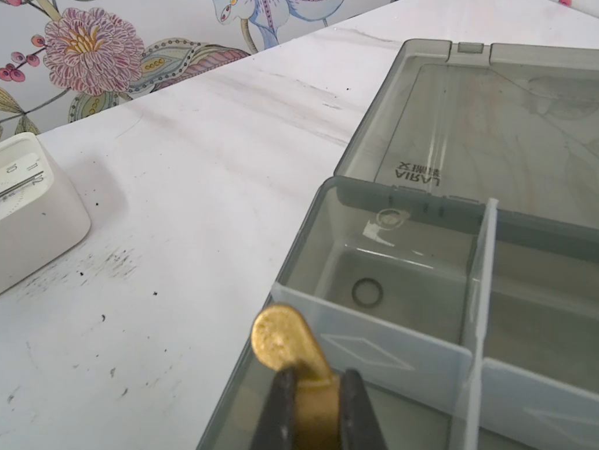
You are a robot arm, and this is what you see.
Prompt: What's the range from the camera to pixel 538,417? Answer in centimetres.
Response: 13.3

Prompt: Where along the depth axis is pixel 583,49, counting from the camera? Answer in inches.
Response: 11.0

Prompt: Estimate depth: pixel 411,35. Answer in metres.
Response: 0.357

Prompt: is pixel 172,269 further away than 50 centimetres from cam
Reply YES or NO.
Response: NO

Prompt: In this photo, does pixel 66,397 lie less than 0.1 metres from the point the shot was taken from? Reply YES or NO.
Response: NO

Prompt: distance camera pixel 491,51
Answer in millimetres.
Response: 302

